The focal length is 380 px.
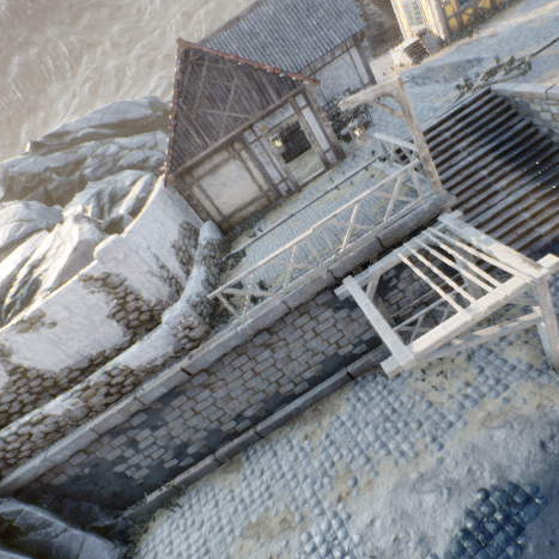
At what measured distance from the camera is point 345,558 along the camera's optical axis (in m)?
7.76

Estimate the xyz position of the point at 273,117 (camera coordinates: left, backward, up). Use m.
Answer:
(0.14, -13.48, 5.68)

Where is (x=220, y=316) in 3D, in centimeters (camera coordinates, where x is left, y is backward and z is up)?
(153, -1063, -100)

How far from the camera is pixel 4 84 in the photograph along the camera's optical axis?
8335 centimetres

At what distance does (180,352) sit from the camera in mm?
10345

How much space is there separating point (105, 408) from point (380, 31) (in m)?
27.3

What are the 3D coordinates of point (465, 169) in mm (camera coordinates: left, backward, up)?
(-5998, -11751, 3547)

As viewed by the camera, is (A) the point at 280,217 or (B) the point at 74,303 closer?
(B) the point at 74,303

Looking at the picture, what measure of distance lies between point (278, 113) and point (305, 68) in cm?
598

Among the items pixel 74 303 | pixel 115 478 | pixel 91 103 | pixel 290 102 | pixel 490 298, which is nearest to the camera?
pixel 490 298

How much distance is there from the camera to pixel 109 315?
1055 cm

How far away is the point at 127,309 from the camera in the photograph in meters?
10.5

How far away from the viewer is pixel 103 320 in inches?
417

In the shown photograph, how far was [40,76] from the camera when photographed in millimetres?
83472

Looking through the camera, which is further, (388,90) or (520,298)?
(388,90)

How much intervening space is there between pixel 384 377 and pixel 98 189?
2063 cm

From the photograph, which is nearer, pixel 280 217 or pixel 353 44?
pixel 280 217

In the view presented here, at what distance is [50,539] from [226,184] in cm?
1148

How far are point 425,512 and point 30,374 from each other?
1034 cm

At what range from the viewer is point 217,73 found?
40.6 ft

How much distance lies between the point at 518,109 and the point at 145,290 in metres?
12.6

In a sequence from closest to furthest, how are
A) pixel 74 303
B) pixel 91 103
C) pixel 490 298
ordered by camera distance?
1. pixel 490 298
2. pixel 74 303
3. pixel 91 103

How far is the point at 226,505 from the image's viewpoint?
34.0ft
